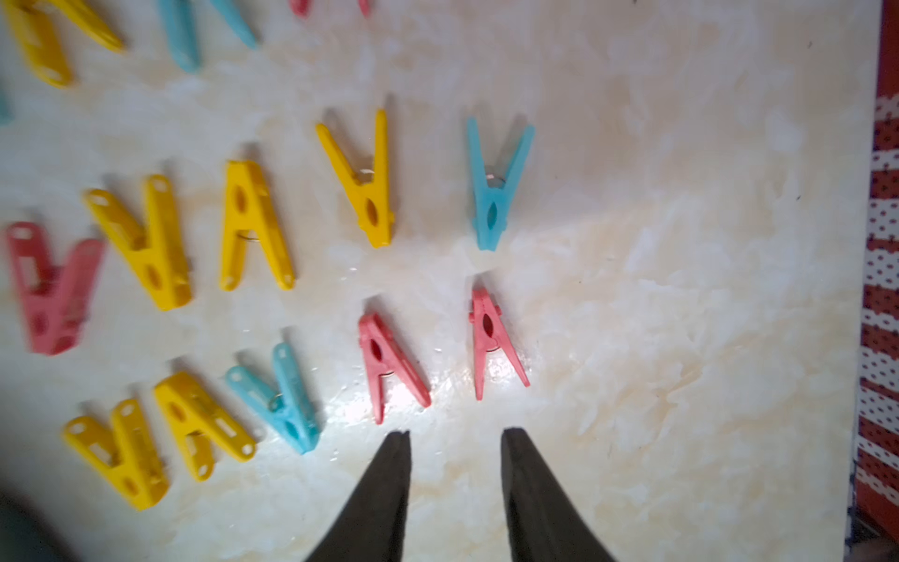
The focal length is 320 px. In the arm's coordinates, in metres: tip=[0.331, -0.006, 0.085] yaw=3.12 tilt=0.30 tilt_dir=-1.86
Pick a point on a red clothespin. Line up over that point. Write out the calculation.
Red clothespin: at (385, 358)
Where the gripper would land: (440, 350)
Error right in the image: about -0.028 m
Error up in the image: about 0.002 m
Image right, in the arm's axes = (cos(yaw), sin(yaw)) = (cos(3.12), sin(3.12)) = (-1.000, 0.022)
Image up, in the arm's axes = (-sin(yaw), cos(yaw)) = (-0.022, -1.000)
Move = error right * image right + error up * image up = -0.028 * (-1.000, 0.022) + 0.002 * (-0.022, -1.000) = (0.028, -0.003) m
Target = tip + move = (0.331, -0.006) + (0.028, -0.003) = (0.359, -0.009) m
Length of the move = sqrt(0.028^2 + (-0.003)^2) = 0.028 m
Lined up before moving (within 0.02 m)? 0.028 >= 0.02, so no
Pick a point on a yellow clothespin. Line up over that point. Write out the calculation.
Yellow clothespin: at (370, 195)
Where the gripper would land: (440, 350)
Error right in the image: about -0.033 m
Error up in the image: about 0.075 m
Image right, in the arm's axes = (cos(yaw), sin(yaw)) = (cos(3.12), sin(3.12)) = (-1.000, 0.022)
Image up, in the arm's axes = (-sin(yaw), cos(yaw)) = (-0.022, -1.000)
Move = error right * image right + error up * image up = -0.033 * (-1.000, 0.022) + 0.075 * (-0.022, -1.000) = (0.031, -0.076) m
Target = tip + move = (0.331, -0.006) + (0.031, -0.076) = (0.362, -0.082) m
Length of the move = sqrt(0.031^2 + (-0.076)^2) = 0.082 m
Lined up before moving (within 0.02 m)? 0.082 >= 0.02, so no
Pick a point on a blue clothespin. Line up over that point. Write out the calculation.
Blue clothespin: at (285, 410)
Where the gripper would land: (440, 350)
Error right in the image: about -0.079 m
Error up in the image: about -0.025 m
Image right, in the arm's axes = (cos(yaw), sin(yaw)) = (cos(3.12), sin(3.12)) = (-1.000, 0.022)
Image up, in the arm's axes = (-sin(yaw), cos(yaw)) = (-0.022, -1.000)
Move = error right * image right + error up * image up = -0.079 * (-1.000, 0.022) + (-0.025) * (-0.022, -1.000) = (0.080, 0.023) m
Target = tip + move = (0.331, -0.006) + (0.080, 0.023) = (0.411, 0.017) m
Length of the move = sqrt(0.080^2 + 0.023^2) = 0.083 m
Lined up before moving (within 0.02 m)? 0.083 >= 0.02, so no
